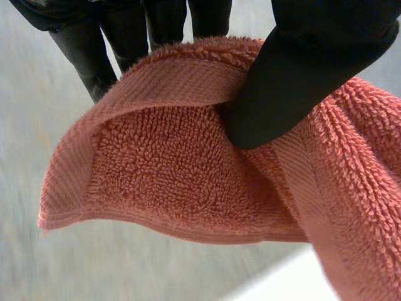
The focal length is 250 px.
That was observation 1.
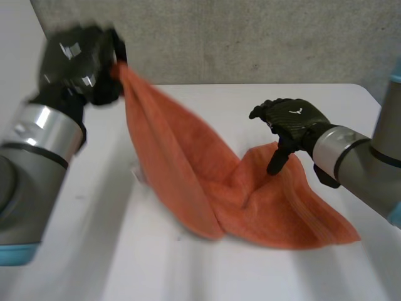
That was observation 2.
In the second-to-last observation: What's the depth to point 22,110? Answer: 63.8 cm
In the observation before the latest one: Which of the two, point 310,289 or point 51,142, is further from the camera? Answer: point 51,142
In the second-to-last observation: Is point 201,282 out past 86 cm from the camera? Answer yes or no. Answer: no
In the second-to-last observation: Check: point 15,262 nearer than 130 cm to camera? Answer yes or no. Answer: yes
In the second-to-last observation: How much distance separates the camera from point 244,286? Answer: 65.2 cm
